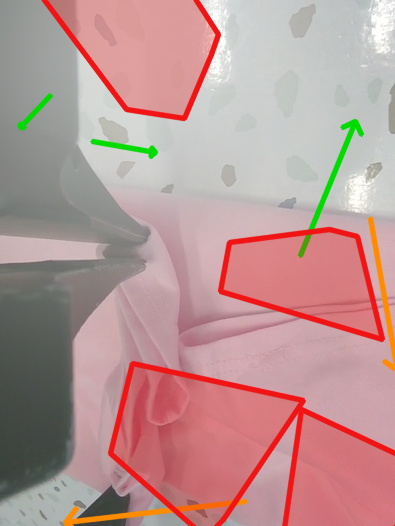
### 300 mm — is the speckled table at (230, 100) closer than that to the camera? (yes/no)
yes

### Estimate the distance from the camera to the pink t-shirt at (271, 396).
about 168 mm

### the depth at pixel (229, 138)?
about 150 mm

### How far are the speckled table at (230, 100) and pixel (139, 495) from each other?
about 244 mm

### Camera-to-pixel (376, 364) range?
about 152 mm

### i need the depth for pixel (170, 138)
about 161 mm

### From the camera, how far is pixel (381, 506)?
about 157 mm

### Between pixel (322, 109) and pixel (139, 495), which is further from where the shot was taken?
pixel (139, 495)

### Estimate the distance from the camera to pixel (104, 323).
about 210 mm

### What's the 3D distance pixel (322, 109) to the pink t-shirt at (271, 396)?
about 139 mm

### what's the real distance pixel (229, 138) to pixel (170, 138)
about 31 mm

